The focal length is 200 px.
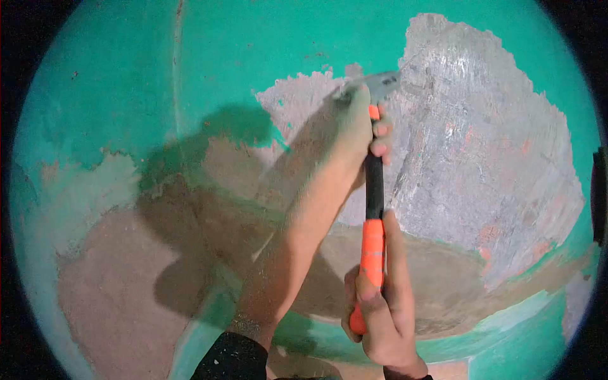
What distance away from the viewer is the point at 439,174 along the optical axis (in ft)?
0.95

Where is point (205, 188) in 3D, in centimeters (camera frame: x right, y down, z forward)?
(-25.7, -2.2, 44.0)

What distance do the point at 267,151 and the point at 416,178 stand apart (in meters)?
0.28

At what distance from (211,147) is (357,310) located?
0.39 metres

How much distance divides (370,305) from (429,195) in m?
0.27

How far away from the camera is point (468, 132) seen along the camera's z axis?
0.755 feet

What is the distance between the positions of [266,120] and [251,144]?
0.198ft

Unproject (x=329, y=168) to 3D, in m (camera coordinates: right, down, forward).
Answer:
(0.021, -0.030, 0.199)

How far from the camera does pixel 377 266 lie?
0.17m

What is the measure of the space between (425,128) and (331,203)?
201mm

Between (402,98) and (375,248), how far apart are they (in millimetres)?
224

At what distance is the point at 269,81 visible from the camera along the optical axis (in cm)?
27.4

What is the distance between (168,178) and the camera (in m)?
0.37

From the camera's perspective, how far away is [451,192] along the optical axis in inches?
11.76

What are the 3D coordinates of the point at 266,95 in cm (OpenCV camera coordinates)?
(-7.0, -17.0, 28.8)

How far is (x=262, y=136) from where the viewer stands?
0.33 m

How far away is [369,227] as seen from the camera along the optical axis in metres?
0.18

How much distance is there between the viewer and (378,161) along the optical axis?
195 mm
